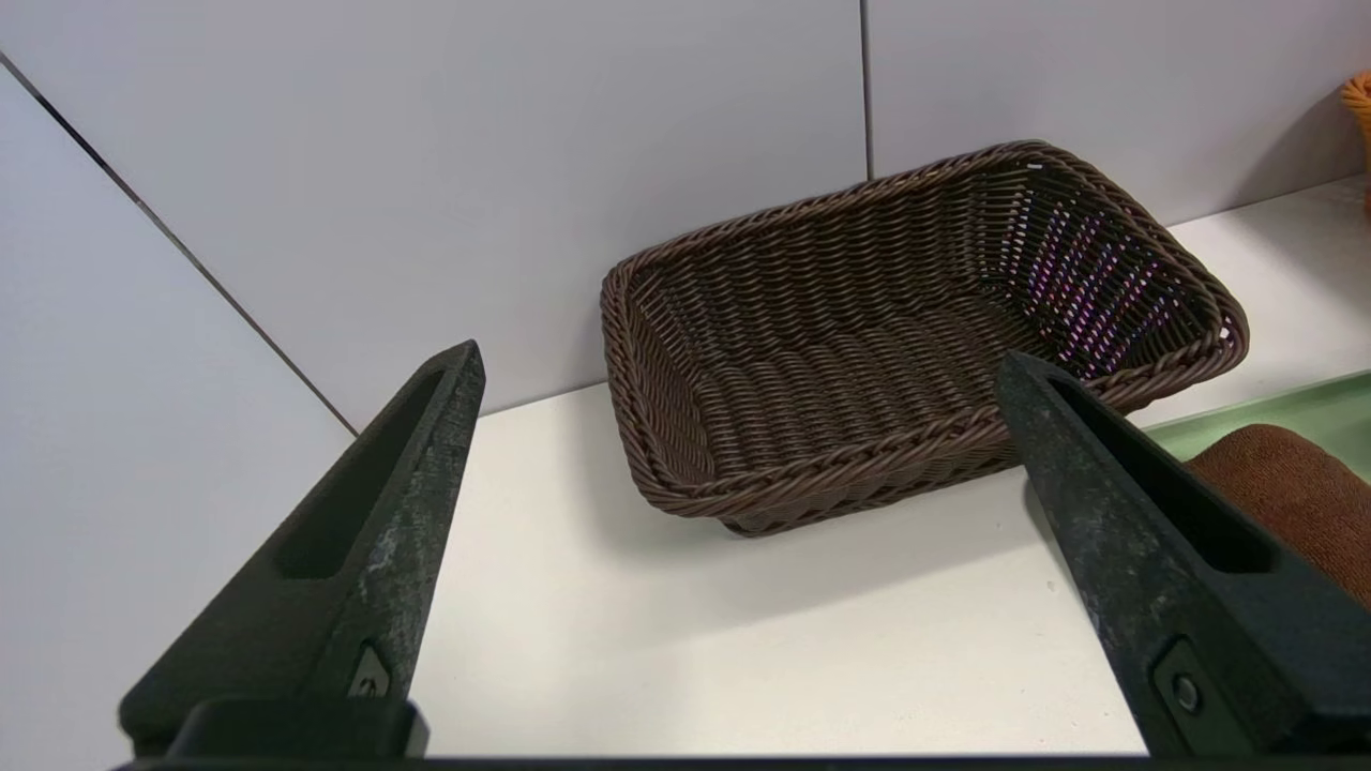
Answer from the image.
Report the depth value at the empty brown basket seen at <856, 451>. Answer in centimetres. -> 31.0 centimetres
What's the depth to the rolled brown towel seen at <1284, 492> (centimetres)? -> 29.2 centimetres
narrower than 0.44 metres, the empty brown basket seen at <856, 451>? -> yes
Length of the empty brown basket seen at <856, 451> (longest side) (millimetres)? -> 297 millimetres
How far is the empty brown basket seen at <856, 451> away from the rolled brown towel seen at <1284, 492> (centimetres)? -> 18.1 centimetres
